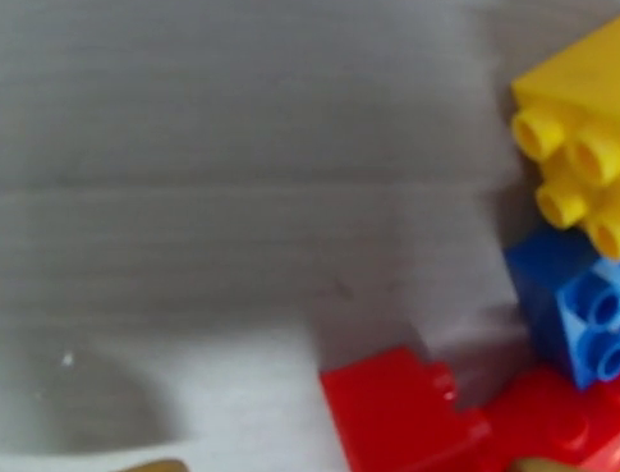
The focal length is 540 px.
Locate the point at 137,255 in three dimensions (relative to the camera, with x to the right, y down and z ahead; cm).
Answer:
(-2.9, 0.3, 8.7)

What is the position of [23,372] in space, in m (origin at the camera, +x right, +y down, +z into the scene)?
(-0.056, 0.026, 0.089)

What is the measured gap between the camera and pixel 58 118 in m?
0.075

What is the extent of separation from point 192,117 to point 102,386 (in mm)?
54

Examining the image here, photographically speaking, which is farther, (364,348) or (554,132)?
(364,348)

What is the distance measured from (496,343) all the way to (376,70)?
6.7 centimetres

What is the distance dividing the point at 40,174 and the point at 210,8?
0.038 metres

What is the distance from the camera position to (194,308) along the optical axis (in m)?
0.093

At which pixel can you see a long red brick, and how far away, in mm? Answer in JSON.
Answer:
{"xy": [600, 409], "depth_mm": 100}

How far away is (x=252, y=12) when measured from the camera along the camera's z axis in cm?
7.7

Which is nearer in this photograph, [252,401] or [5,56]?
[5,56]

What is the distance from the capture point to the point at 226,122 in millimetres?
83

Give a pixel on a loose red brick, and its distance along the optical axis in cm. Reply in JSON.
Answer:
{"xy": [414, 467], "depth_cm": 7.9}

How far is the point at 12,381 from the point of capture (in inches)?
3.51

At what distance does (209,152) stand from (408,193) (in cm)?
3.6

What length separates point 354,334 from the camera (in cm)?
10.3

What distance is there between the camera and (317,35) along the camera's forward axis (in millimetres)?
81

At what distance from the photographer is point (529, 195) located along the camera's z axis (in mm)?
102

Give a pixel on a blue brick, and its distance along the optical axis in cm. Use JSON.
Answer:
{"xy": [606, 301], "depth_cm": 9.3}
